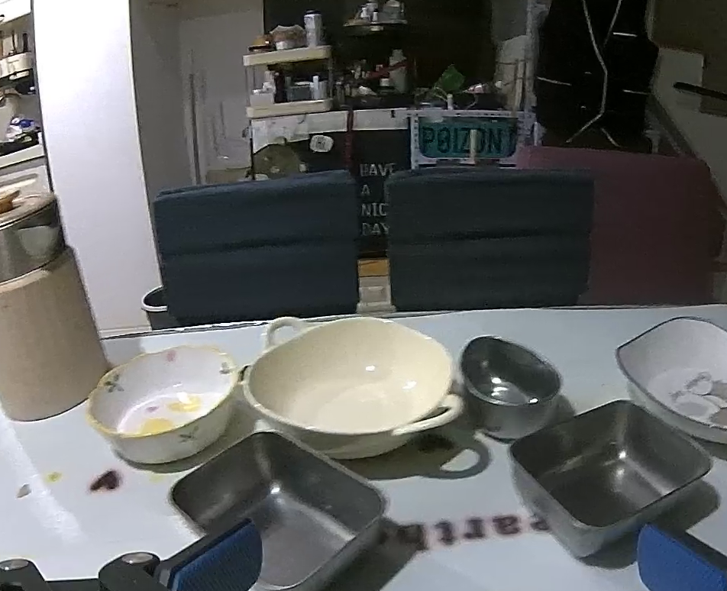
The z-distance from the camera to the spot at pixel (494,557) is 34.1 cm.
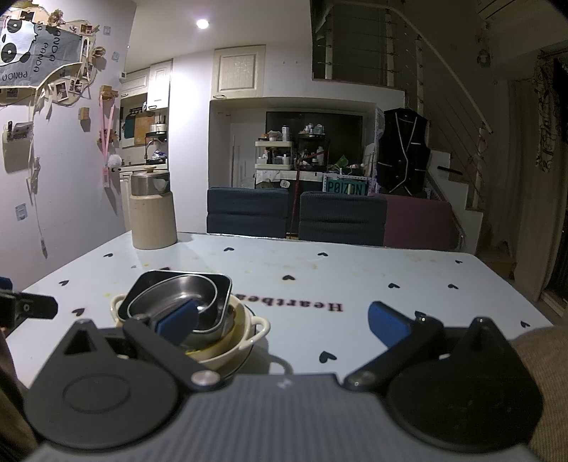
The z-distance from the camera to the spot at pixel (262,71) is 184.9 cm.
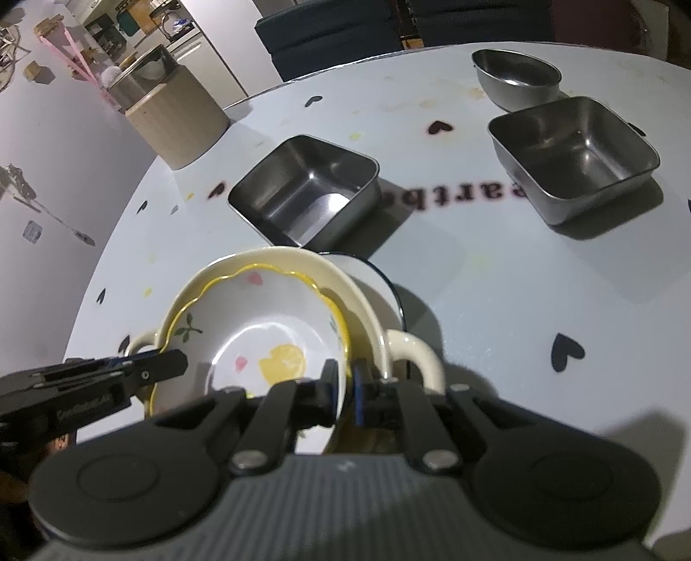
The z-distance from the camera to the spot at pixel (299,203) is 32.1 cm.
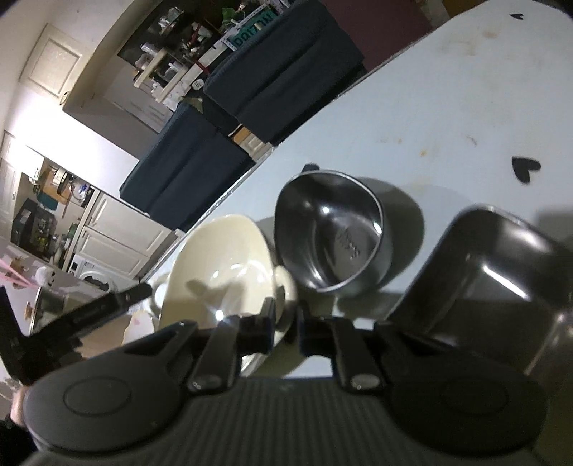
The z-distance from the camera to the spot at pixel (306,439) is 3.9 cm.
